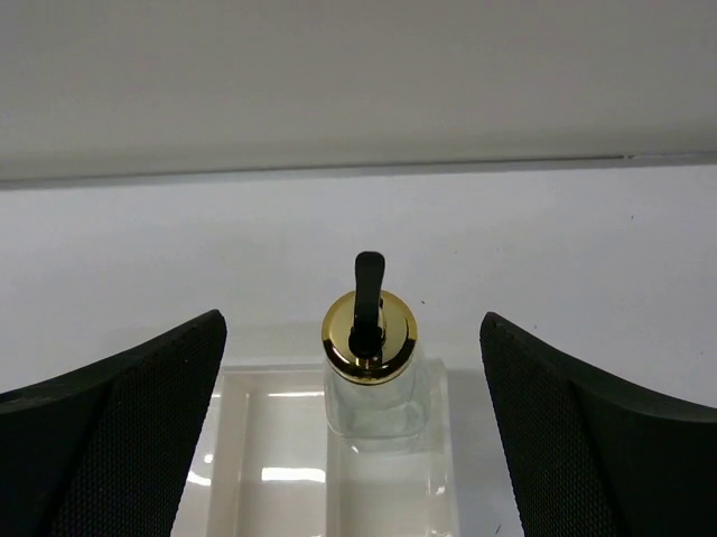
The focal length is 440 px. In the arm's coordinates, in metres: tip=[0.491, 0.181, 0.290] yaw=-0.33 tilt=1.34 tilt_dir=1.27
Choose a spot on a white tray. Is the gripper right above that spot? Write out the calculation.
White tray: at (272, 472)
Spot straight below the gripper: (353, 327)
Gap right in the picture ≈ -0.109 m
Gap up in the picture ≈ -0.039 m
Picture right, in the arm's axes = (cos(yaw), sin(yaw)) = (cos(-0.33), sin(-0.33)) = (0.946, -0.324)
Picture up, in the arm's axes = (-sin(yaw), cos(yaw)) = (0.324, 0.946)
Move = gap right × picture right + gap up × picture up = -0.109 × (0.946, -0.324) + (-0.039) × (0.324, 0.946) = (-0.116, -0.002) m
Target = tip + move = (0.491, 0.181) + (-0.116, -0.002) = (0.375, 0.179) m
Distance to move = √((-0.116)² + (-0.002)²) = 0.116 m
Lined up (within 0.02 m)? 0.116 ≥ 0.02, so no
